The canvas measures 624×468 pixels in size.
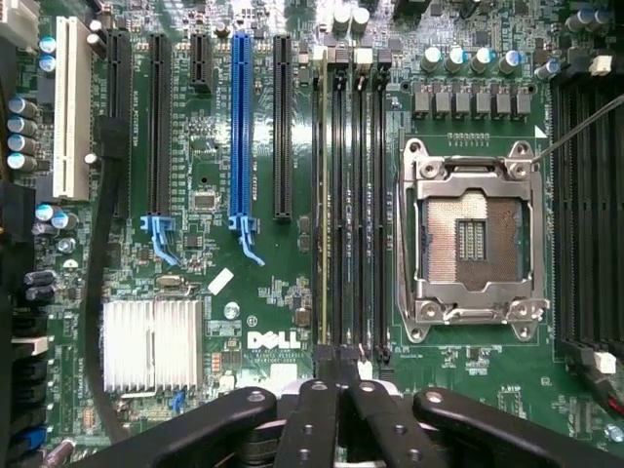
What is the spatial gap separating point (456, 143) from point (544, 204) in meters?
0.06

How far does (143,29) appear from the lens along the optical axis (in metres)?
0.20

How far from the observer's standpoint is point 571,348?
18.6 cm

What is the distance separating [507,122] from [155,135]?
7.09 inches

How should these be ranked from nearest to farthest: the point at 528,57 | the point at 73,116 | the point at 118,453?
the point at 118,453 < the point at 73,116 < the point at 528,57

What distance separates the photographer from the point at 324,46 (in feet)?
0.65

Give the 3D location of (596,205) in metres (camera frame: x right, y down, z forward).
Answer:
(0.147, -0.017, 0.195)

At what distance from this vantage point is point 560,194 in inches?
7.65

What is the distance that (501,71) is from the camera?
0.20 metres

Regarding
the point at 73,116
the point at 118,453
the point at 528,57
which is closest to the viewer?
the point at 118,453

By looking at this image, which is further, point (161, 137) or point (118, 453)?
point (161, 137)

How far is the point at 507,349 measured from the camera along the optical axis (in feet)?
0.64

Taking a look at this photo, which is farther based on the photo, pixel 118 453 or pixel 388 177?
pixel 388 177

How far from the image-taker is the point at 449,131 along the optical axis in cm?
19.7

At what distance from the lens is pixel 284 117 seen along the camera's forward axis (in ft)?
0.63

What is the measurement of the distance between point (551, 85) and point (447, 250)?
0.10 m

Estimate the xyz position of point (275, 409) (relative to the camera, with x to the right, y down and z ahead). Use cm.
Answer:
(-0.9, 4.4, 9.9)

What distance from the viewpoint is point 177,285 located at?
0.19 m

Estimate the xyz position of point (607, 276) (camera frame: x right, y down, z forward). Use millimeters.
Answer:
(152, 19, 195)

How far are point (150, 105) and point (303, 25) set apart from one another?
0.289 feet

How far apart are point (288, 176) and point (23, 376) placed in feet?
0.52

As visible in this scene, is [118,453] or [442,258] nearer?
[118,453]

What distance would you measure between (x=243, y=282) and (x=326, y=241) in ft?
0.15
